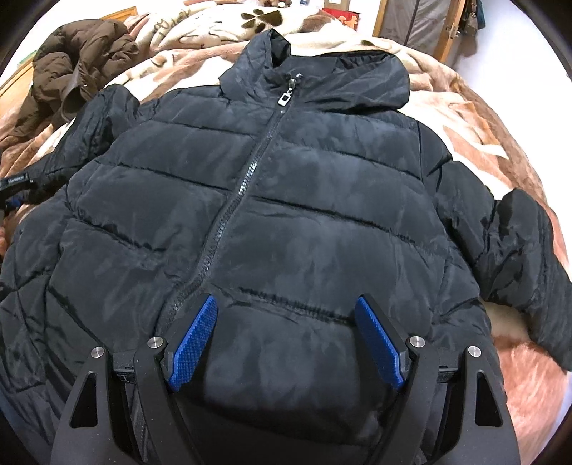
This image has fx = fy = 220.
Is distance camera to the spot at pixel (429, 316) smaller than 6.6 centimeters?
No.
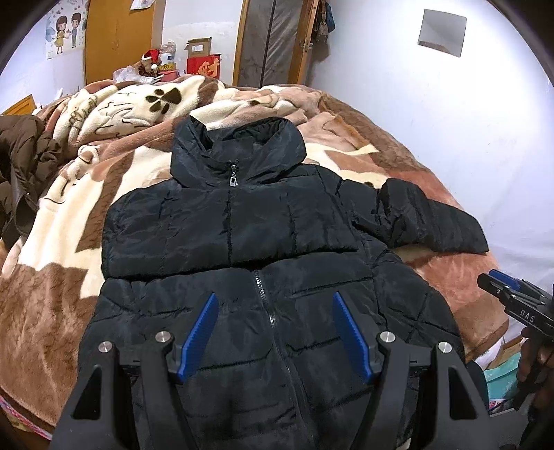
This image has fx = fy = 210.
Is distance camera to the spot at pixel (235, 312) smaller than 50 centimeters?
Yes.
